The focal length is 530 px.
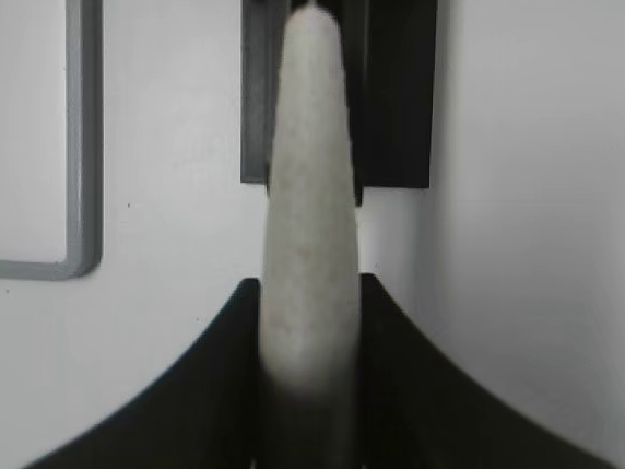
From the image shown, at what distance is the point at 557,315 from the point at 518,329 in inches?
0.66

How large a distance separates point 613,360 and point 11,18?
0.924 ft

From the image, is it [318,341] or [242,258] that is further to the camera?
[242,258]

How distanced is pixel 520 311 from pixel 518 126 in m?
0.075

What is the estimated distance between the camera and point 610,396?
0.226 metres

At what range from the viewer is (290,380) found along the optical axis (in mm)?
85

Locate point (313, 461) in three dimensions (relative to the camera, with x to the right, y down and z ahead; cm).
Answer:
(0.0, 3.5, 8.5)

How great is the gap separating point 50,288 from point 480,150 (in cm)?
19.2

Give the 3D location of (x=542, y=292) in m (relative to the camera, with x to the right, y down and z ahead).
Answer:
(0.094, 0.024, 0.222)

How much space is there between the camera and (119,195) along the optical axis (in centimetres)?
23.0

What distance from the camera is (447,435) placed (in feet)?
0.215

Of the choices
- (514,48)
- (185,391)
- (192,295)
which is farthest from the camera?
(192,295)

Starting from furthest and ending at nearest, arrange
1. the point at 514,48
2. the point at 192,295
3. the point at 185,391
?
the point at 192,295 → the point at 514,48 → the point at 185,391

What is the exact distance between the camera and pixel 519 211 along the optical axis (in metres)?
0.218

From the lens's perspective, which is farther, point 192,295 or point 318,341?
point 192,295

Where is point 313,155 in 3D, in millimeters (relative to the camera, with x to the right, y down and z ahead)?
(0, -13, 87)

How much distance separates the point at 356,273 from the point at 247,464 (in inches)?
1.51

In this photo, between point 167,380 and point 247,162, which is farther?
point 247,162

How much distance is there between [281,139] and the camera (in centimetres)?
8.9

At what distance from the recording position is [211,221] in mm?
229

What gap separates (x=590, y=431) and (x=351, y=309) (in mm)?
190

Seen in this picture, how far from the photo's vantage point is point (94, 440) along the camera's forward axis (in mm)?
66

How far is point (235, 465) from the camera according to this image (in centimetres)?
8.3
